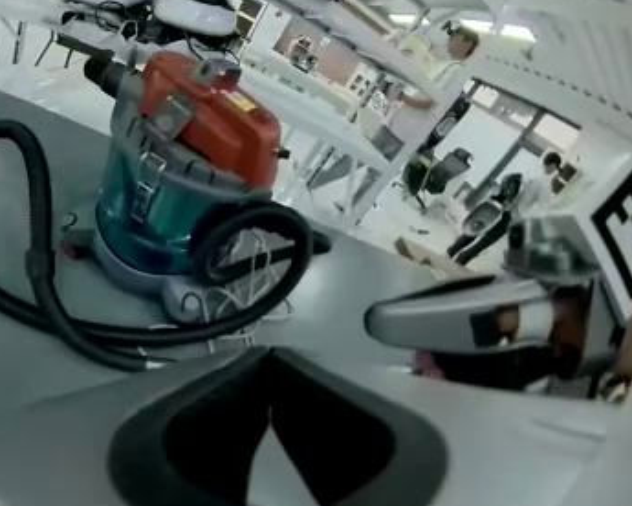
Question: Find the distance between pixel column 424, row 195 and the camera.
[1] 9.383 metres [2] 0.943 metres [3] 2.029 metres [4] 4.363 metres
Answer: 4

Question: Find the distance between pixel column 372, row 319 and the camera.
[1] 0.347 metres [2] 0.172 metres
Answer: 2

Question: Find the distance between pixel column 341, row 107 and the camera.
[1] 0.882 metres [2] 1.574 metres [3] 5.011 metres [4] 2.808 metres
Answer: 2

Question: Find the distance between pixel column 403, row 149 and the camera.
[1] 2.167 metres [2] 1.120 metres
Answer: 2

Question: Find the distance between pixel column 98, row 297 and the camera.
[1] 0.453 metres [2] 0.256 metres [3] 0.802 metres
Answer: 1

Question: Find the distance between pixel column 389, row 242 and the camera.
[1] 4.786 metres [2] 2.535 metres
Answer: 2

